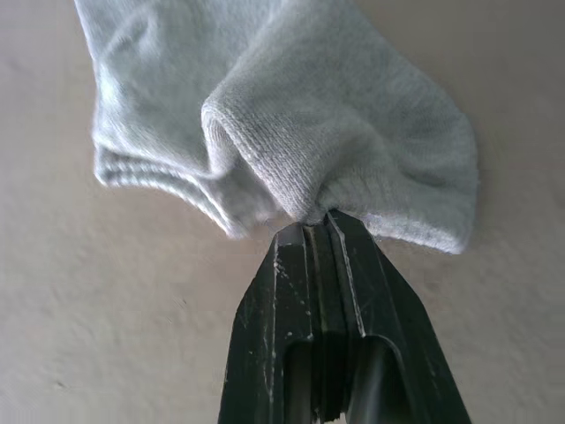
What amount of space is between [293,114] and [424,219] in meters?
0.05

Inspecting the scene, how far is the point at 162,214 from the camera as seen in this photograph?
0.13 metres

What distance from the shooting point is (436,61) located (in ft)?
0.45

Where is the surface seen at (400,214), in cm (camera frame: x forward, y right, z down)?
(10.2, 3.4, 0.1)

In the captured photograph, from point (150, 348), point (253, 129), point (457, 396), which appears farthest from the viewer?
point (150, 348)

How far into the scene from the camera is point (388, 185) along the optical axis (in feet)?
0.34

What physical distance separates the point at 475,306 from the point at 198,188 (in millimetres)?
98

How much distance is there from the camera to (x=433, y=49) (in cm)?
13.8

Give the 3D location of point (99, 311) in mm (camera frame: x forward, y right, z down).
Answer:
(118, -63, 35)

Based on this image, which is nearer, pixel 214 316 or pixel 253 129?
pixel 253 129

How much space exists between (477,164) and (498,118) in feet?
0.07

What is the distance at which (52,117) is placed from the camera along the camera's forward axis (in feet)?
0.47

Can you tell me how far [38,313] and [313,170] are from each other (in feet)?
0.35

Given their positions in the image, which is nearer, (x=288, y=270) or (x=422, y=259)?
(x=288, y=270)

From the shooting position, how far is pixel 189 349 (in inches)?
4.42

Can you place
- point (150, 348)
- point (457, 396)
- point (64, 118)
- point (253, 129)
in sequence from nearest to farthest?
point (457, 396) → point (253, 129) → point (150, 348) → point (64, 118)

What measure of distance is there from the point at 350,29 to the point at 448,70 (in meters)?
0.04

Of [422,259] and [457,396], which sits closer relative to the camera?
[457,396]

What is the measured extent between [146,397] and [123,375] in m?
0.01

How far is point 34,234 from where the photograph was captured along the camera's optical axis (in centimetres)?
12.8

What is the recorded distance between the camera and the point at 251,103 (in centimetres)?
9.2

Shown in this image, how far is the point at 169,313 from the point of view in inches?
4.57

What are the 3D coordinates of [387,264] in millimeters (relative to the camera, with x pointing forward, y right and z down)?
(69, 21, 11)
